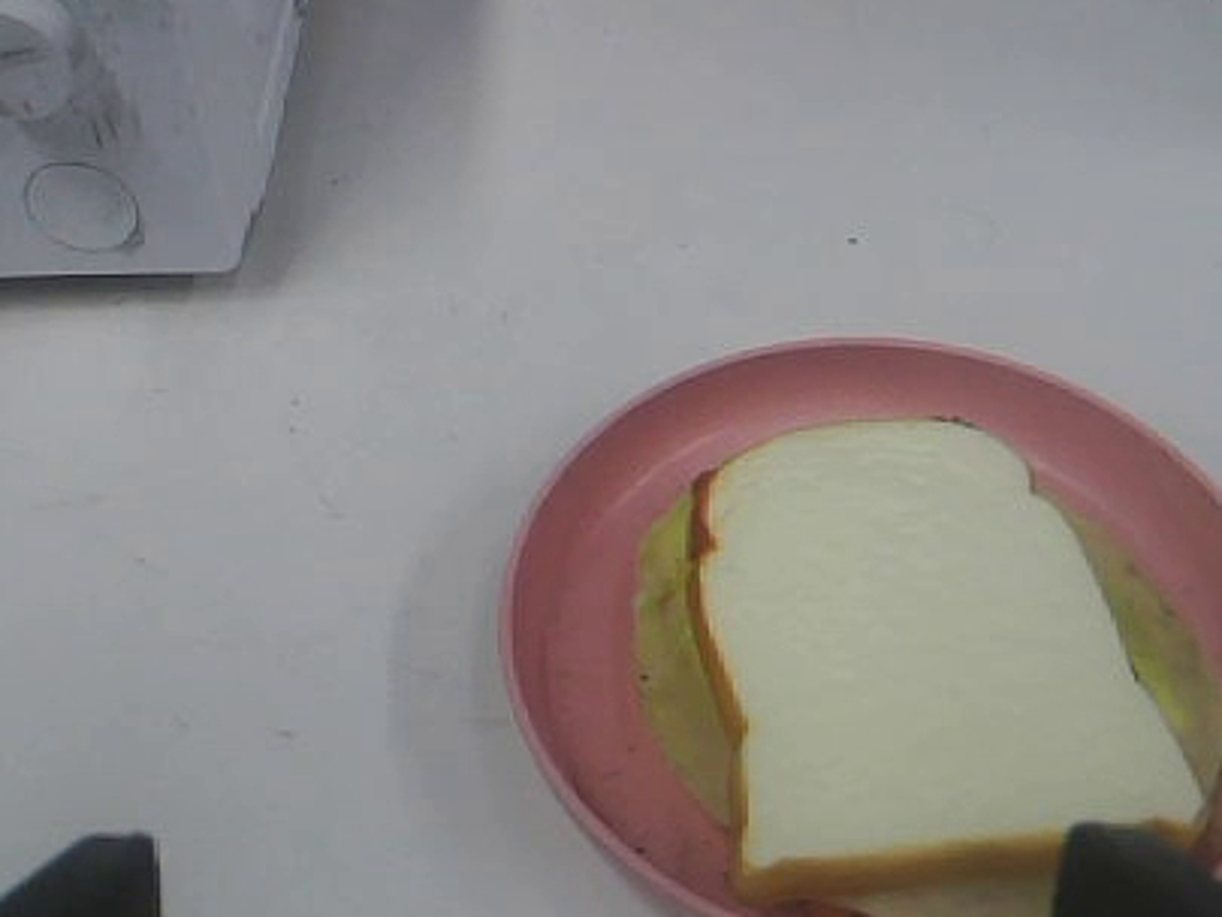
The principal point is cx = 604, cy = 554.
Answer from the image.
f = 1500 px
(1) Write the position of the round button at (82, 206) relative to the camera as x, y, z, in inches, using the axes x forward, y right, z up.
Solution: (19.7, -6.8, 4.4)
